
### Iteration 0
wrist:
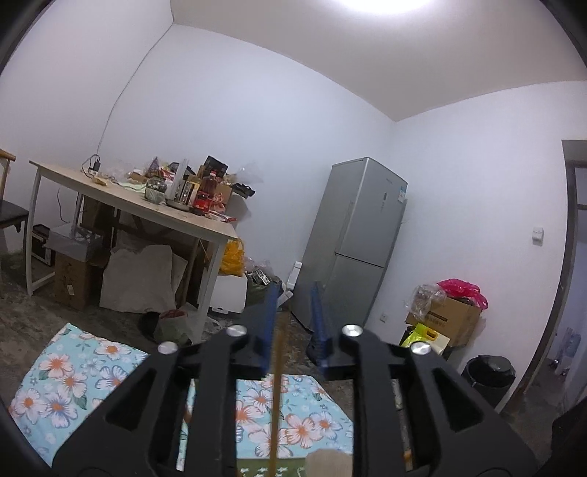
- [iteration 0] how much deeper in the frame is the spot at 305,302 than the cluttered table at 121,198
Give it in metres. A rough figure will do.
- 1.3m
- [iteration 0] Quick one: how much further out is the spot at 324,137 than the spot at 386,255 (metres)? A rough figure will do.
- 0.3m

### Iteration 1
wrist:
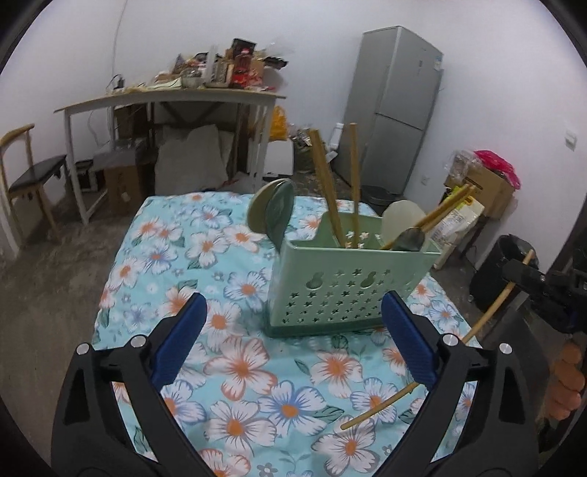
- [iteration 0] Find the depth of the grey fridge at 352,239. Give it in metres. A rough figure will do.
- 1.9m
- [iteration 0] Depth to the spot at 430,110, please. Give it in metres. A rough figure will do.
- 2.1m
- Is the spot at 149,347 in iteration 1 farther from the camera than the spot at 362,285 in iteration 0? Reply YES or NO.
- NO
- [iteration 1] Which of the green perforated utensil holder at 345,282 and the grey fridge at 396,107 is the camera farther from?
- the grey fridge
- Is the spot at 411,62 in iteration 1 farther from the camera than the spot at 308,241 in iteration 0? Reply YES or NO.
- NO
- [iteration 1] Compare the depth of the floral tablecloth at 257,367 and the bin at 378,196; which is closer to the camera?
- the floral tablecloth
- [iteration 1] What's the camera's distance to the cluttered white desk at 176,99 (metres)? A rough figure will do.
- 0.7m
